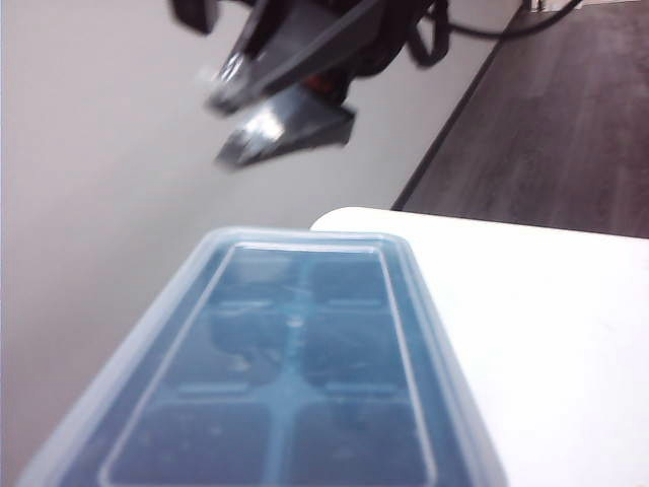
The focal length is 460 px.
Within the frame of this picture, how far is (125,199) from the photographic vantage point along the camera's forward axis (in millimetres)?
758

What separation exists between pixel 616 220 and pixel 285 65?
4.955 ft

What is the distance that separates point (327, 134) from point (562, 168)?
65.16 inches

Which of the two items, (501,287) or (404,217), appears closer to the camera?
(501,287)

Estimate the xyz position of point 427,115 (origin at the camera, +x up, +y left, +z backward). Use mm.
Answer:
(519, -378, -1847)

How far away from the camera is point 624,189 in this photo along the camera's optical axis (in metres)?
1.511

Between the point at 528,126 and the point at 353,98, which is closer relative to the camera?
the point at 353,98

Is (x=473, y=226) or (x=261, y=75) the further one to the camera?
(x=473, y=226)

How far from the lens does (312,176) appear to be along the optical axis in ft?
3.990

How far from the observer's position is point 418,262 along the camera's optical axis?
53.0 centimetres

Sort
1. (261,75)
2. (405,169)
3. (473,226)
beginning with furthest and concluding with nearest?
(405,169)
(473,226)
(261,75)

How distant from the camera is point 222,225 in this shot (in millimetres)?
959

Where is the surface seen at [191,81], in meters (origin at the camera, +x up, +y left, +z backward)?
(0.296, 0.257, -0.838)

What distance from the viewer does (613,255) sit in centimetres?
47.0

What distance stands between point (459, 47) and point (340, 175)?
1.131 metres

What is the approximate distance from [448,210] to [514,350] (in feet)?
4.168

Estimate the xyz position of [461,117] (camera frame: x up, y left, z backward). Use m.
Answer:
(0.591, -0.596, -2.137)

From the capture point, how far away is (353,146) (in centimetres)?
138.1

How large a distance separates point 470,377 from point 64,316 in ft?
1.972

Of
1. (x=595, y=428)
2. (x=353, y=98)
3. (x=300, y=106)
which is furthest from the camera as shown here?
(x=353, y=98)

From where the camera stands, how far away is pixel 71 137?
672mm

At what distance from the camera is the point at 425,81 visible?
1773 mm

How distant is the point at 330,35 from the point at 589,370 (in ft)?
1.133
